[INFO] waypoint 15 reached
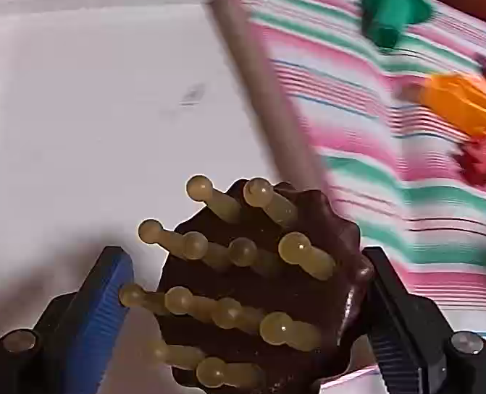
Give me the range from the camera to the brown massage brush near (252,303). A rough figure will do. Roughly 10 cm
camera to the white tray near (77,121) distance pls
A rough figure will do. Roughly 24 cm
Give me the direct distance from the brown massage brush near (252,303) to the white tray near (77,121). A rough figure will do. Roughly 18 cm
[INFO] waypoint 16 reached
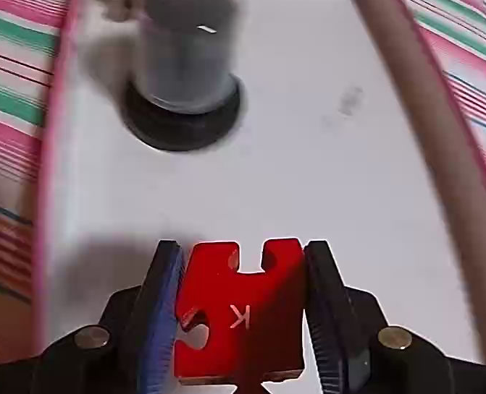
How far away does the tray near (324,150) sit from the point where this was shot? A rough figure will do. Roughly 21 cm
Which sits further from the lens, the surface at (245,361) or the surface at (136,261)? The surface at (136,261)
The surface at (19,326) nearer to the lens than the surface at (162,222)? Yes
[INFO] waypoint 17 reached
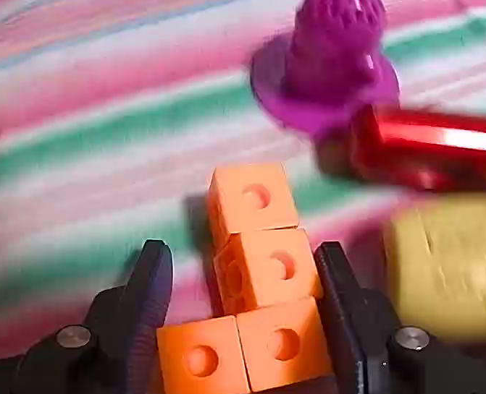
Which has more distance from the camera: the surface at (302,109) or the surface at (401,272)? The surface at (302,109)
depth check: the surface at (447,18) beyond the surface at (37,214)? Yes
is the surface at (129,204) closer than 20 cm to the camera Yes
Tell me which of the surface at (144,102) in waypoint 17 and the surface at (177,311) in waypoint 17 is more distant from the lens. The surface at (144,102) in waypoint 17
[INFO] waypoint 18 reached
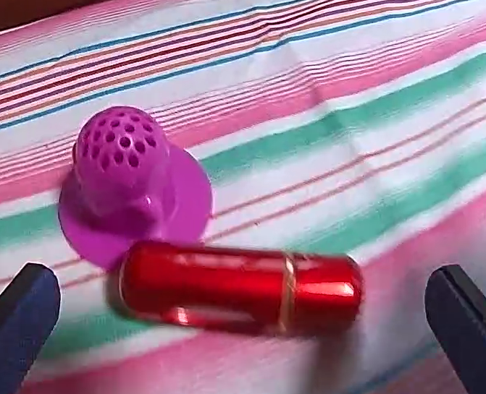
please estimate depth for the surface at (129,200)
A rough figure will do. Roughly 13 cm
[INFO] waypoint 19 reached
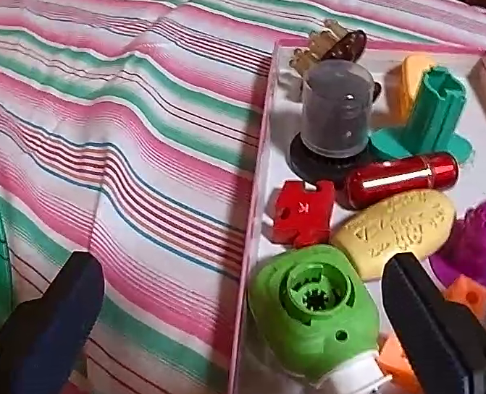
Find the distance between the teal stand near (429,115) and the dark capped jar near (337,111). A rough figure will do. Roughly 6 cm
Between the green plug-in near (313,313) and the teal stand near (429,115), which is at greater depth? The teal stand
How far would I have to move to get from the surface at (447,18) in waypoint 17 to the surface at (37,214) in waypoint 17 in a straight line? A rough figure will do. Roughly 19 cm
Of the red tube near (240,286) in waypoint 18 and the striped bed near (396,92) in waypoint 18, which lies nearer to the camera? The red tube
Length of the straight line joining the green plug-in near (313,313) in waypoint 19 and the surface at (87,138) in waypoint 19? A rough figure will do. Roughly 21 cm
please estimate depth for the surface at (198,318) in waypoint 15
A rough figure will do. Roughly 10 cm
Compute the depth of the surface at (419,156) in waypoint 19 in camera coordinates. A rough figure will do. Roughly 25 cm
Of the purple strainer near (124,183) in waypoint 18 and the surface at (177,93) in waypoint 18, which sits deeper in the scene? The surface at (177,93) in waypoint 18
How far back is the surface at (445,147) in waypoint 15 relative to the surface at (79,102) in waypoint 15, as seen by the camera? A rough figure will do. Roughly 5 cm
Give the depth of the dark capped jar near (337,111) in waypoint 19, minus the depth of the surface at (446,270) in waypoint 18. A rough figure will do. 14 cm
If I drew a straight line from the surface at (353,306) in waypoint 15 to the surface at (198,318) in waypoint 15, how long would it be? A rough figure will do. Roughly 4 cm
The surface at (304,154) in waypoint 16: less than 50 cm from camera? Yes
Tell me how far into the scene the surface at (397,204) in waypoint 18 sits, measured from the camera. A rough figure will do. Roughly 17 cm
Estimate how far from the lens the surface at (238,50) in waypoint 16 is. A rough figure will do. Roughly 23 cm
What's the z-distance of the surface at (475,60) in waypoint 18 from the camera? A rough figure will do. Roughly 21 cm
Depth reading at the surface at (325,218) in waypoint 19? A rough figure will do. Roughly 24 cm
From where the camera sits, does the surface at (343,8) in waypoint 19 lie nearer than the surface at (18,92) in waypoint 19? No
